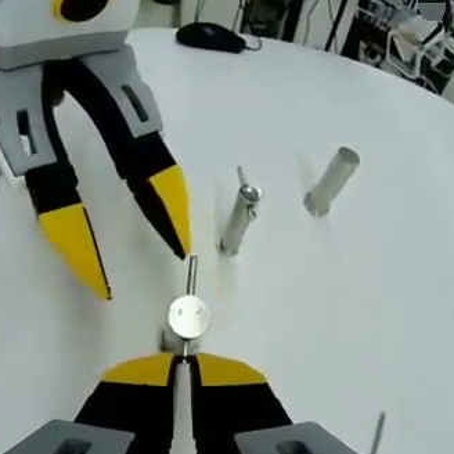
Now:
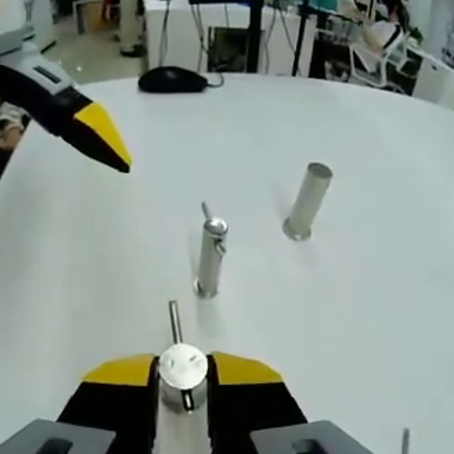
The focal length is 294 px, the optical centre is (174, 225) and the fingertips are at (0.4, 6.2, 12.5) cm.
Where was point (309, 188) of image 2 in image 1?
[335, 170]
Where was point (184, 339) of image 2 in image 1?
[197, 293]
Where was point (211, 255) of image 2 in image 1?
[240, 217]
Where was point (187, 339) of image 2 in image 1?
[199, 293]
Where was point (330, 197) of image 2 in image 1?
[352, 181]
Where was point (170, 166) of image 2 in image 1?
[205, 123]
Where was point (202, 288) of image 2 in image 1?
[224, 246]
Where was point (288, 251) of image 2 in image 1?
[306, 224]
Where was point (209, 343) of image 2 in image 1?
[223, 299]
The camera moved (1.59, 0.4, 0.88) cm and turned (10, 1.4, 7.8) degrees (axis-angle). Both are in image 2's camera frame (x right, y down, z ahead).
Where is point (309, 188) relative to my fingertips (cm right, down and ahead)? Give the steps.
Same point in image 1: (335, 170)
Lens distortion: too large to triangulate
Depth ≈ 19.3 cm
Right of the camera ≈ 9.6 cm
Down from the camera ≈ -2.6 cm
Offset = (right, down, depth) − fingertips = (9.6, -2.6, 19.3) − (0.4, 6.2, 12.5) = (9.2, -8.8, 6.8) cm
Between the fingers? no
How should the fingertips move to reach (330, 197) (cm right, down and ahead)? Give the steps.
Same point in image 1: (352, 181)
Lens distortion: too large to triangulate
Depth ≈ 26.2 cm
Right of the camera ≈ 15.4 cm
Down from the camera ≈ -2.8 cm
Offset = (right, down, depth) − fingertips = (15.4, -2.8, 26.2) − (0.4, 6.2, 12.5) = (15.0, -9.0, 13.7) cm
Between the fingers? no
